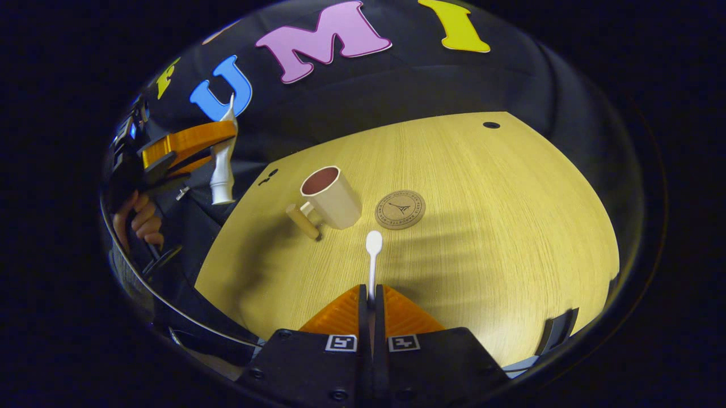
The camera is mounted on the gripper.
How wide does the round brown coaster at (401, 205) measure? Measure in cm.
Around 9 centimeters
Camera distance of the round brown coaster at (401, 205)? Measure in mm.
Around 320 millimeters
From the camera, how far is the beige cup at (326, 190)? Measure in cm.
Around 27 centimeters
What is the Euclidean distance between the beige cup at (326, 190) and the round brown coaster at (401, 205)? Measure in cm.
Around 14 centimeters
